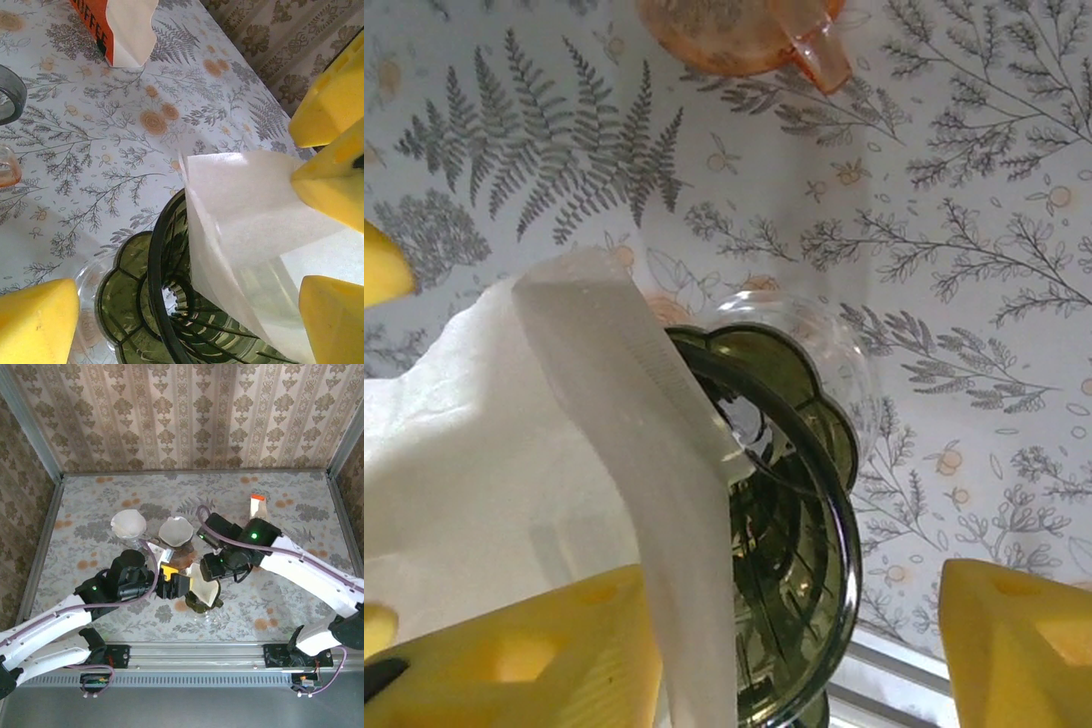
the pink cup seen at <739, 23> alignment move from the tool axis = Left by 2.6 cm / up by 9.9 cm.
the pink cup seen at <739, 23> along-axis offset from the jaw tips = 24.3 cm.
